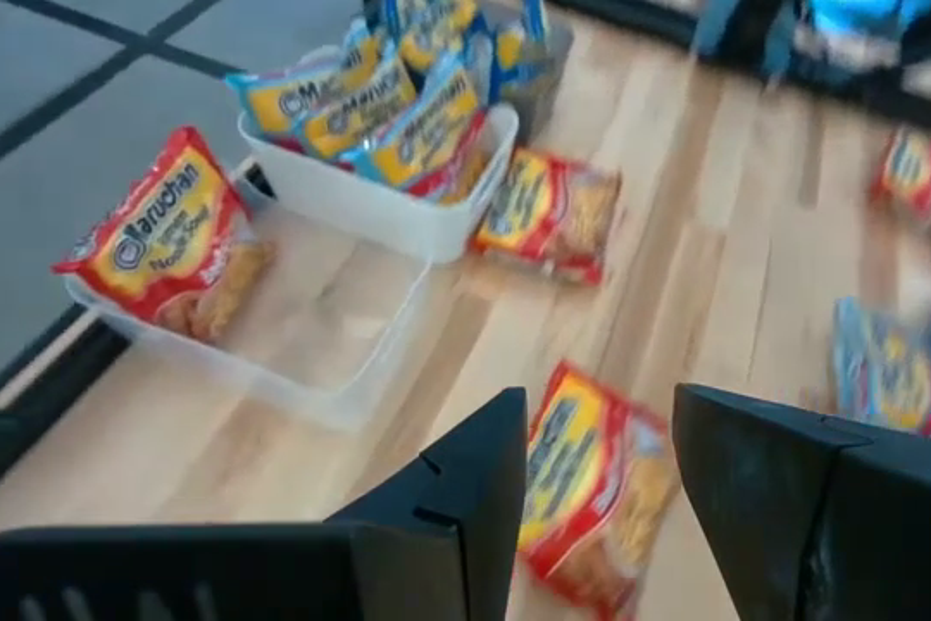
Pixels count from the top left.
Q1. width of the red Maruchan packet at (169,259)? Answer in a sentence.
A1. The red Maruchan packet at (169,259) is roughly 4.0 inches across.

